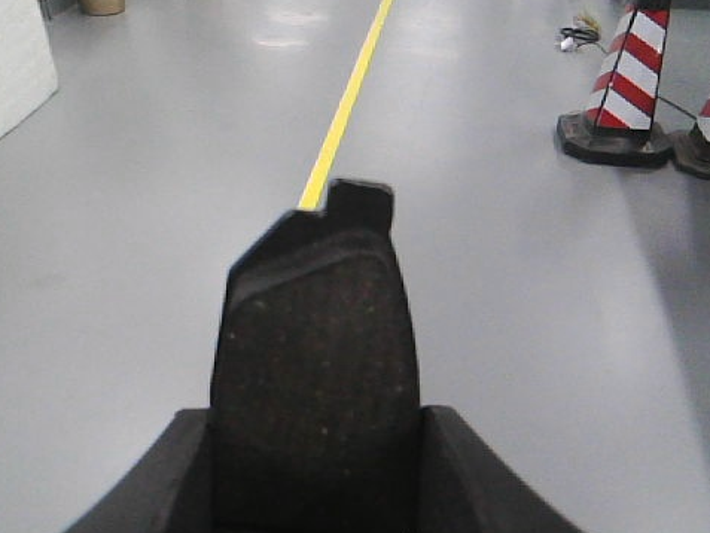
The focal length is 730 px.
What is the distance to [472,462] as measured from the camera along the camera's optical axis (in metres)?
0.108

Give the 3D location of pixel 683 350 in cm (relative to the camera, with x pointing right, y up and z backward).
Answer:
(77.5, -20.0, -179.0)

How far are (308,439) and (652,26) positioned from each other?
8.762 ft

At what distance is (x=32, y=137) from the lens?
2.607 m

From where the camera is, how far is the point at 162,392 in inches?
61.49

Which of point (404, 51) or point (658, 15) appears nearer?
point (658, 15)

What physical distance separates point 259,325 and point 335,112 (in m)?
2.824

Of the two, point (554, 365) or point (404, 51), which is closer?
point (554, 365)

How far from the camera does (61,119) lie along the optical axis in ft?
8.979

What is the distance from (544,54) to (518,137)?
1.004 m

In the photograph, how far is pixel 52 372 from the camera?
5.243 ft

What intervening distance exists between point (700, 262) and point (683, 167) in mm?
591

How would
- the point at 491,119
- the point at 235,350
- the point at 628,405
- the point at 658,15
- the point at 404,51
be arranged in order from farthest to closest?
the point at 404,51
the point at 491,119
the point at 658,15
the point at 628,405
the point at 235,350

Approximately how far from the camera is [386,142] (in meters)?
2.685

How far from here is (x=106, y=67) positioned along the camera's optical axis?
3.218m

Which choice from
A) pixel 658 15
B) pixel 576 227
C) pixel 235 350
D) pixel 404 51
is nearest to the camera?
pixel 235 350

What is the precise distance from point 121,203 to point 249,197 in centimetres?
39.2

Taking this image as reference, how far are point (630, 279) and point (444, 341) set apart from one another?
0.609 metres

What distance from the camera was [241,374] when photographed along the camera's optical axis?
121 millimetres

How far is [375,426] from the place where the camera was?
0.122 m

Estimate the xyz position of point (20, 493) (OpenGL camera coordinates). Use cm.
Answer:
(-62.0, -42.2, -133.2)

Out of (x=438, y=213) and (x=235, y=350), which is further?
(x=438, y=213)

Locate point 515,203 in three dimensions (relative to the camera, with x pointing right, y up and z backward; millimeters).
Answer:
(505, 199, -2352)
